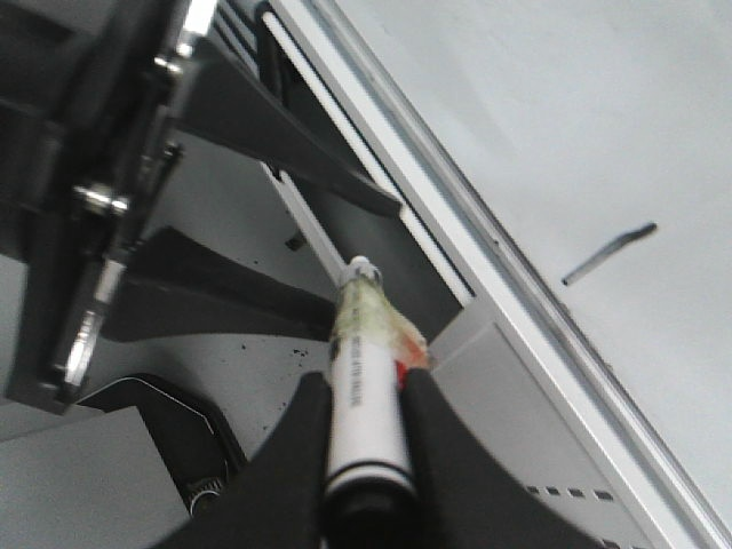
camera-to-spot at pixel x=142, y=140 distance:
6in
depth of the spot at pixel x=82, y=136:
5in
distance between the spot at pixel x=144, y=312 and the spot at pixel x=142, y=140:
2in
the spot at pixel x=144, y=312 distance to camera:
6in
depth at the spot at pixel x=249, y=432:
42in
more distant of the spot at pixel x=46, y=152 / the spot at pixel x=614, y=246:
the spot at pixel x=614, y=246
the spot at pixel x=580, y=316 depth:
11in
